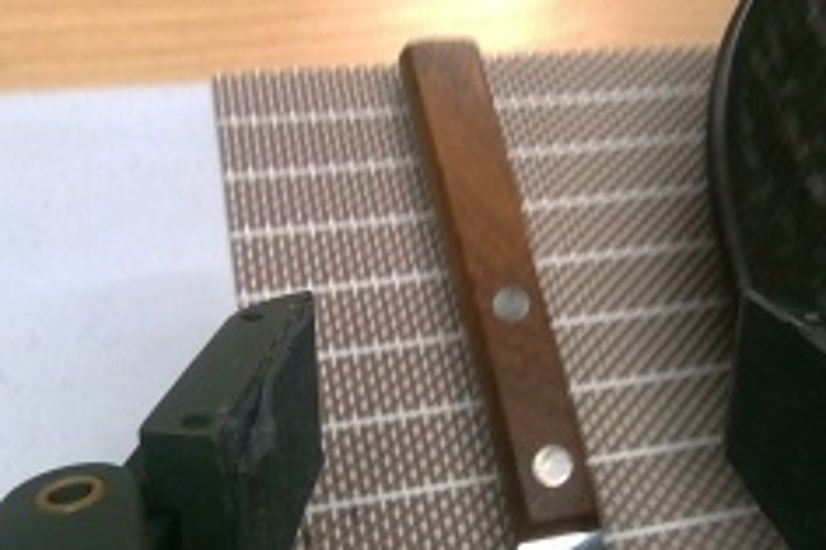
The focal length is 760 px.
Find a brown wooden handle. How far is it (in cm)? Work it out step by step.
Pixel: (467, 155)
Edges: (461, 297), (536, 278)
Apparent size = √((536 - 461)² + (297 - 278)²) = 77 px
True size ≈ 1.3 cm
Depth = focal length · true size / apparent size = 760 · 1.3 / 77 = 12.8 cm
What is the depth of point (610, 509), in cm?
12.3
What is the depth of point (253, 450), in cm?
7.4
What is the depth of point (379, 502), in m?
0.119
